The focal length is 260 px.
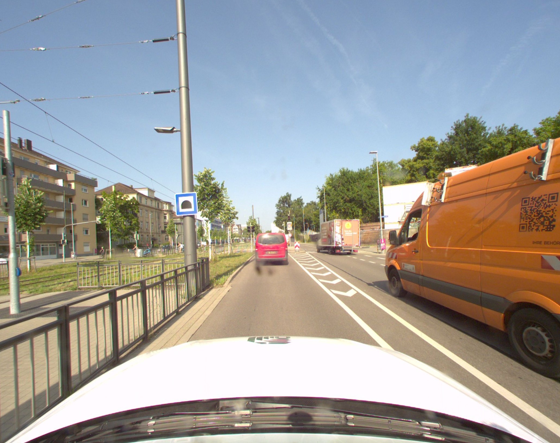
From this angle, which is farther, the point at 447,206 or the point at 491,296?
the point at 447,206

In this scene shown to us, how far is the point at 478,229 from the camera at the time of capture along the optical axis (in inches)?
153

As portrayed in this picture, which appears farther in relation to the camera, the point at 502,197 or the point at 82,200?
the point at 82,200

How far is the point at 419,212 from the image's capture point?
595cm

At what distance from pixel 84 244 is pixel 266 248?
50183 mm

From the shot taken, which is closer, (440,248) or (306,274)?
(440,248)

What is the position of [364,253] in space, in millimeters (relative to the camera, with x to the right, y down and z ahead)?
(7399, 2832, 23569)

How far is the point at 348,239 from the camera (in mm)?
22340

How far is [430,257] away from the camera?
5.03m

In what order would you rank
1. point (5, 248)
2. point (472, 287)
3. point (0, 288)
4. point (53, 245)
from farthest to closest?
point (53, 245)
point (5, 248)
point (0, 288)
point (472, 287)

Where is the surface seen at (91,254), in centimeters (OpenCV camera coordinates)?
(-3760, 656, 4963)

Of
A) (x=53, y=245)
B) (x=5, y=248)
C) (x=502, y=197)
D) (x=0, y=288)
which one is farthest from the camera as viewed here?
(x=53, y=245)

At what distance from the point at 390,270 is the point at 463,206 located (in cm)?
306

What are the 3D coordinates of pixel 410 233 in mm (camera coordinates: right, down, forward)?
(2887, 271, 6049)

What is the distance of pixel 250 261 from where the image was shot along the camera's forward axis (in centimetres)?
1724

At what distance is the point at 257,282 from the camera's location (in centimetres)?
905

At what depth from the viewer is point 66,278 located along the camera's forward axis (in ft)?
41.5

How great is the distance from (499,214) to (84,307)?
8117mm

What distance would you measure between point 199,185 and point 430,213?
14.8 m

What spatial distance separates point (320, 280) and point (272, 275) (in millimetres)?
2304

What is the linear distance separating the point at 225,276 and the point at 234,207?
657 inches

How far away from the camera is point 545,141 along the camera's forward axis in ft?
10.2

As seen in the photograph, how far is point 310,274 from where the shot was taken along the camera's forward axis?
35.6ft
